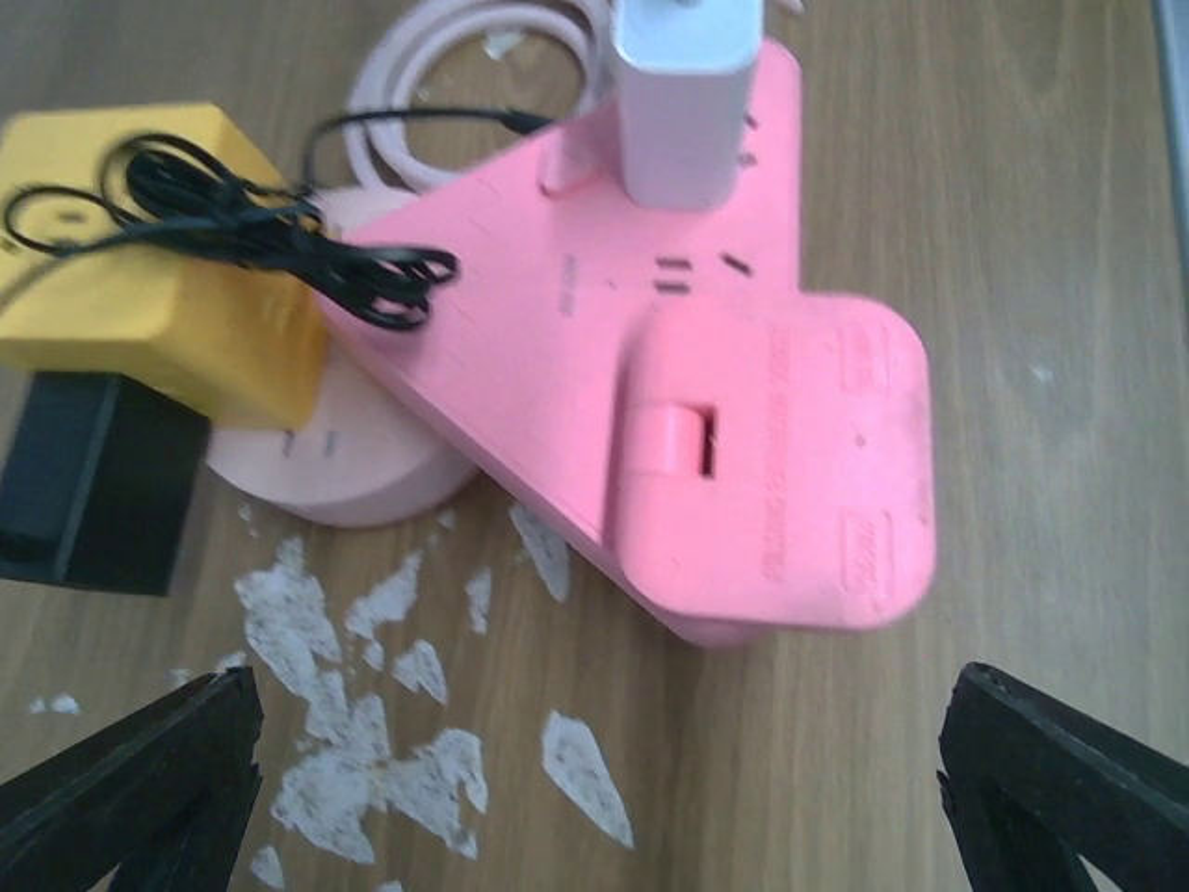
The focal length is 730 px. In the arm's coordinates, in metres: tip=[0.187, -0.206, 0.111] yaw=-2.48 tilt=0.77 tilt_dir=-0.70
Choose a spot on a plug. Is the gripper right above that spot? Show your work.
Plug: at (684, 93)
Where the gripper would land: (675, 696)
Offset right in the image ≈ 0.015 m
Offset up in the image ≈ 0.111 m
Image right, in the arm's axes = (cos(yaw), sin(yaw)) = (cos(-2.48), sin(-2.48)) = (-0.789, -0.614)
Image up, in the arm's axes = (-sin(yaw), cos(yaw)) = (0.614, -0.789)
Move = offset right × image right + offset up × image up = 0.015 × (-0.789, -0.614) + 0.111 × (0.614, -0.789) = (0.056, -0.097) m
New position = tip + move = (0.187, -0.206) + (0.056, -0.097) = (0.243, -0.303) m
Distance to move = √(0.056² + (-0.097)²) = 0.112 m
Lined up (within 0.02 m)? 0.112 ≥ 0.02, so no
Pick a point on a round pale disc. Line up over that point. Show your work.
Round pale disc: at (335, 465)
Where the gripper would land: (675, 696)
Offset right in the image ≈ -0.085 m
Offset up in the image ≈ 0.060 m
Image right, in the arm's axes = (cos(yaw), sin(yaw)) = (cos(-2.48), sin(-2.48)) = (-0.789, -0.614)
Image up, in the arm's axes = (-sin(yaw), cos(yaw)) = (0.614, -0.789)
Move = offset right × image right + offset up × image up = -0.085 × (-0.789, -0.614) + 0.060 × (0.614, -0.789) = (0.104, 0.005) m
New position = tip + move = (0.187, -0.206) + (0.104, 0.005) = (0.291, -0.201) m
Distance to move = √(0.104² + 0.005²) = 0.104 m
Lined up before moving (within 0.02 m)? 0.104 ≥ 0.02, so no
